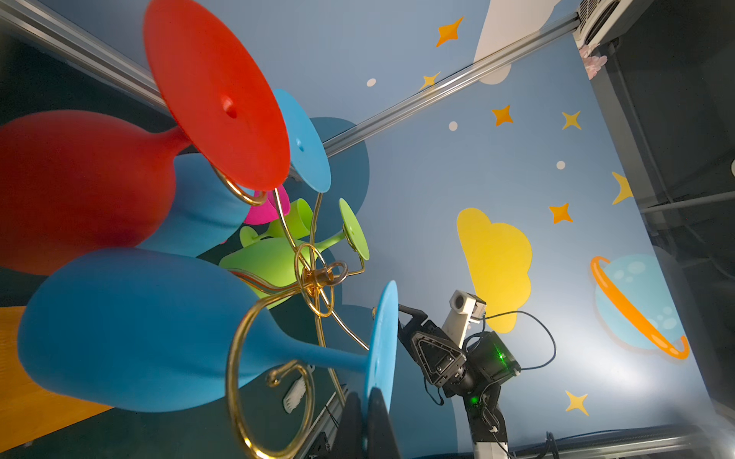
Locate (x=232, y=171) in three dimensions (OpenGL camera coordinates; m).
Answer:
(-0.051, 0.031, -0.101)

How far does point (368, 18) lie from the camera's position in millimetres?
477

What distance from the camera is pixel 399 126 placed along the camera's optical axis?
0.807m

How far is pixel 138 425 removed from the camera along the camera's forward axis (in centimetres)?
32.5

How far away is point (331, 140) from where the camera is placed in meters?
0.838

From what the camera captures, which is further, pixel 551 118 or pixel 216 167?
pixel 551 118

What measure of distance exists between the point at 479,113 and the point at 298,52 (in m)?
0.528

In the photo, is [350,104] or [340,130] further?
[340,130]

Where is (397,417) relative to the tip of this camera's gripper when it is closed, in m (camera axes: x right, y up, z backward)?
(0.120, -0.446, -0.756)

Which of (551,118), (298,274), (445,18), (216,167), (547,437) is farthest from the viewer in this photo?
(551,118)

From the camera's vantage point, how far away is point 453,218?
77.8 cm

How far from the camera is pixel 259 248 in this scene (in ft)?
1.029

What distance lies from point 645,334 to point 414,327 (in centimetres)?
68.7

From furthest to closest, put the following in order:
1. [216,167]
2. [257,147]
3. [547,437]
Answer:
[547,437] > [257,147] > [216,167]

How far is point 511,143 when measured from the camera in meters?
0.730

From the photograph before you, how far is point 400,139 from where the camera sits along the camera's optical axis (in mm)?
809

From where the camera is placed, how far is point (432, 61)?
64.6 cm

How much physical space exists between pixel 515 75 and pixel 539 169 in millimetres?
255

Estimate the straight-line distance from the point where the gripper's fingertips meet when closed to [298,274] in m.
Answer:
0.098

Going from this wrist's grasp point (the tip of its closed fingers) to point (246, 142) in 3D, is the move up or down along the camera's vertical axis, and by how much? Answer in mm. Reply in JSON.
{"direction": "up", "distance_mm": 97}

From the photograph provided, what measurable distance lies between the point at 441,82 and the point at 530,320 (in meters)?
0.684

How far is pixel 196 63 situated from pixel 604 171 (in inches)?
36.22

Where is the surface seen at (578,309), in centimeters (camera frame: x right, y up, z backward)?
(59.2, -13.7, -70.5)

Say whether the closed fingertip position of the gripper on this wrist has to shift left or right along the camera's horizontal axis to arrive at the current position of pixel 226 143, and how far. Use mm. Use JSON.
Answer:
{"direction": "left", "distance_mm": 53}

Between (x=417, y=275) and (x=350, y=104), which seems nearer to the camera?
(x=350, y=104)

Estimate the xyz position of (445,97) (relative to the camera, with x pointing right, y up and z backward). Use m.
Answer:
(0.248, 0.439, -0.768)

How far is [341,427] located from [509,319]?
2.660 feet
